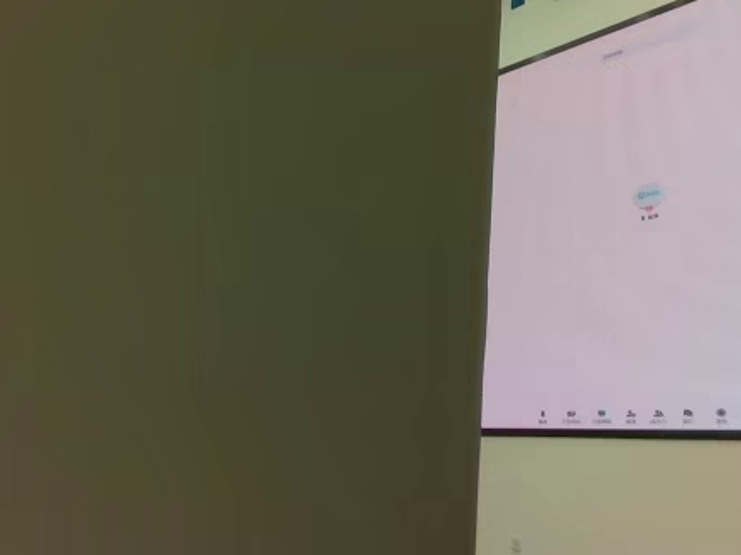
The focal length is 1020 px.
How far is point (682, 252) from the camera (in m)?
4.55
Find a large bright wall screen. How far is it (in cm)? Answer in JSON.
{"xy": [697, 199], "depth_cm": 446.5}
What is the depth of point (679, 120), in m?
4.54
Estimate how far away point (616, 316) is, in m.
4.88
